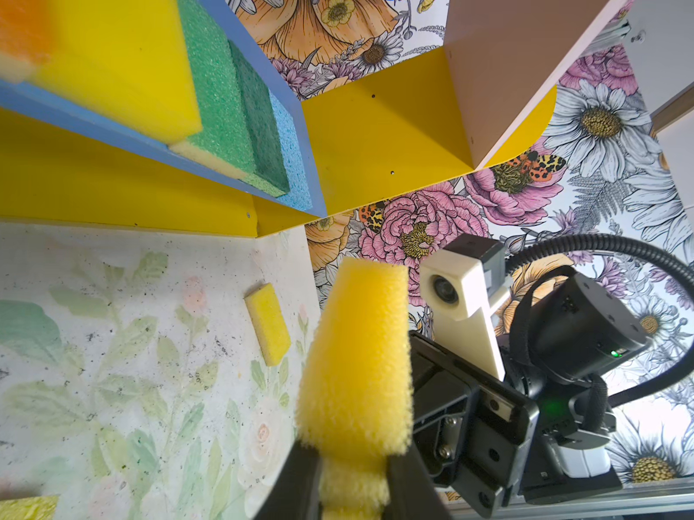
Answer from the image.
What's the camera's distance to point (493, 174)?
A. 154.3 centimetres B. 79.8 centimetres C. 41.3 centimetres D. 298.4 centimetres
B
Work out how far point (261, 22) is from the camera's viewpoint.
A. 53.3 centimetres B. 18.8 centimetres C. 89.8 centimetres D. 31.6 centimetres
A
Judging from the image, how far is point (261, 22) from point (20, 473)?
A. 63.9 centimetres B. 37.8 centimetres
A
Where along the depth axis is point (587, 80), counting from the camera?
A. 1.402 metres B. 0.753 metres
B
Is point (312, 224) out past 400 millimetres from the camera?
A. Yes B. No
A
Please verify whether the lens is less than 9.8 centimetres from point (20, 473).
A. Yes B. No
B
